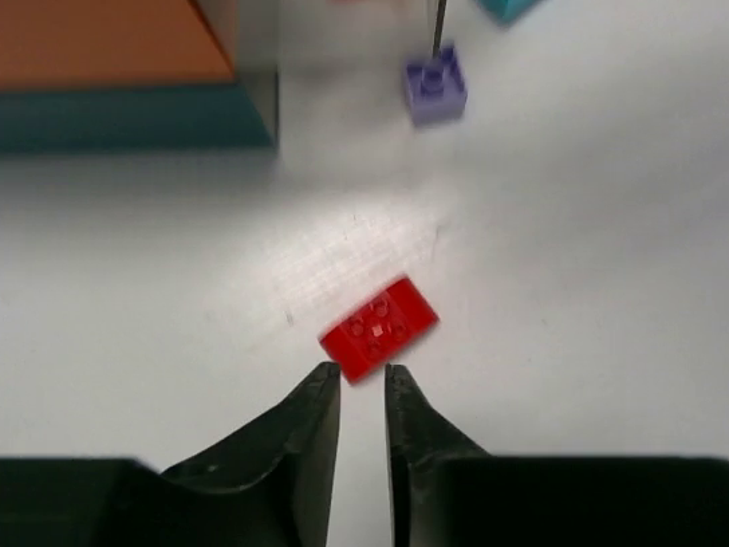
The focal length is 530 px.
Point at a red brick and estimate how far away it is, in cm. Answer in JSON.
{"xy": [379, 327], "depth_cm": 28.3}
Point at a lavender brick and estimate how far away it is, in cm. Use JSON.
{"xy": [436, 86], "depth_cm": 28.8}
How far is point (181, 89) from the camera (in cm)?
23.4
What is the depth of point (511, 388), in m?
0.295
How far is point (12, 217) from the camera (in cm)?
31.5
